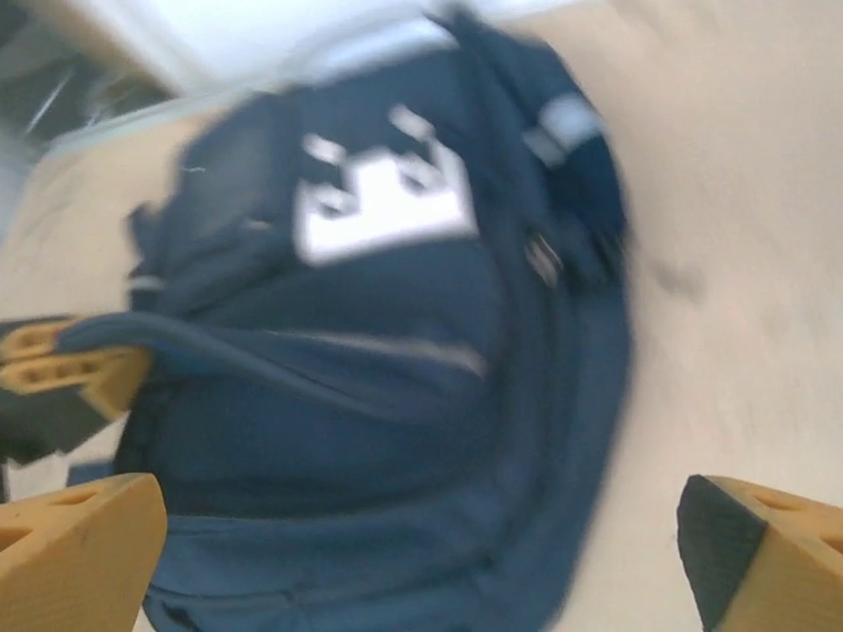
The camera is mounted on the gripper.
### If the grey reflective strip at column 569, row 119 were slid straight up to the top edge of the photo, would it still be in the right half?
yes

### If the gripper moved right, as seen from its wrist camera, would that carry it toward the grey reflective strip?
yes

